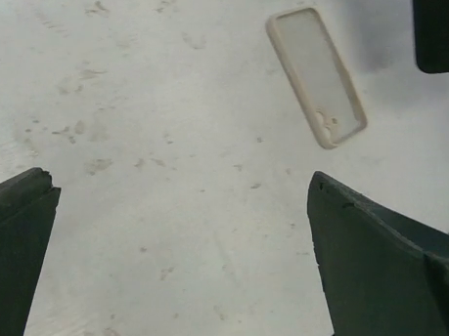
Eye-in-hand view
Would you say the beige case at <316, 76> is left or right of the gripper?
right
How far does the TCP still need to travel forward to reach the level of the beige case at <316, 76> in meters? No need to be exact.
0.25
